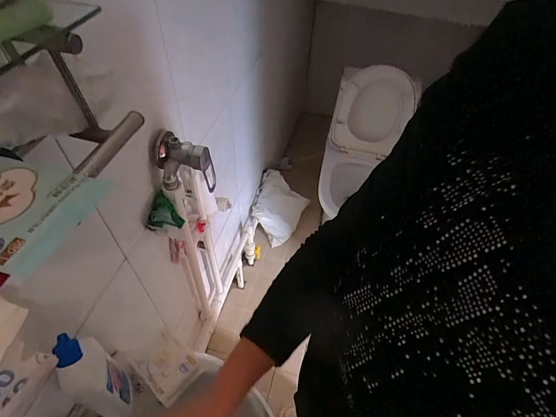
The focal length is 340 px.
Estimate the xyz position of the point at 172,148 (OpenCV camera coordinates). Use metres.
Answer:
(-0.209, -0.118, 0.661)

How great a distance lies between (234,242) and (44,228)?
1328 mm

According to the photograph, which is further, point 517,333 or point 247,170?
point 247,170

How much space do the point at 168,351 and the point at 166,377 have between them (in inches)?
1.75

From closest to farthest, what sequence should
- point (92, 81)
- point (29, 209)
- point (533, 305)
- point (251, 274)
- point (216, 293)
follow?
point (533, 305) < point (29, 209) < point (92, 81) < point (216, 293) < point (251, 274)

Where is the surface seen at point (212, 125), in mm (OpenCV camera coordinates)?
(-233, -293, 1188)

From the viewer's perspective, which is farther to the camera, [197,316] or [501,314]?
[197,316]

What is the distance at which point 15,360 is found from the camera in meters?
0.220

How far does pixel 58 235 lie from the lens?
0.817 ft

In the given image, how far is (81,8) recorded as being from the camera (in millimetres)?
300

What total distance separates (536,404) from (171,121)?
3.605 feet

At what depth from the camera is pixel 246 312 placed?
1.528 meters

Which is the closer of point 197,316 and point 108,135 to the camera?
point 108,135

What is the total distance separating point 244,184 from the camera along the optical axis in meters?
1.656

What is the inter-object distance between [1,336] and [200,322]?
110.8 cm

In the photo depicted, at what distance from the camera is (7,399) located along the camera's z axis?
21.0 cm

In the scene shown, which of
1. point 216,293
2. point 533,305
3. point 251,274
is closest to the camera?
point 533,305

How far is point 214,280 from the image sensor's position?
1205 millimetres

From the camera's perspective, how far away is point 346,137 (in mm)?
1646

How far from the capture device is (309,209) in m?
1.870

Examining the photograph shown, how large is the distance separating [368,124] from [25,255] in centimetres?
155.5

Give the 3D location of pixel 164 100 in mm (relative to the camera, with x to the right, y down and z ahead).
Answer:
(-325, -308, 958)

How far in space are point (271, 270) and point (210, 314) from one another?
0.500 m
